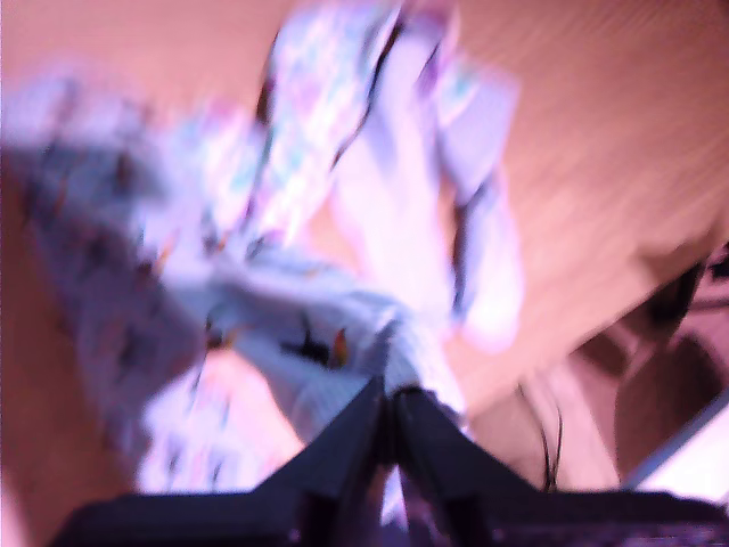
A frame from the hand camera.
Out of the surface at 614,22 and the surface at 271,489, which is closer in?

surface at 271,489

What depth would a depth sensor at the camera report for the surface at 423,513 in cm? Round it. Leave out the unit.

9

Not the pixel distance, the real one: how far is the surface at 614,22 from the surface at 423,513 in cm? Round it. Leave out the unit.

50

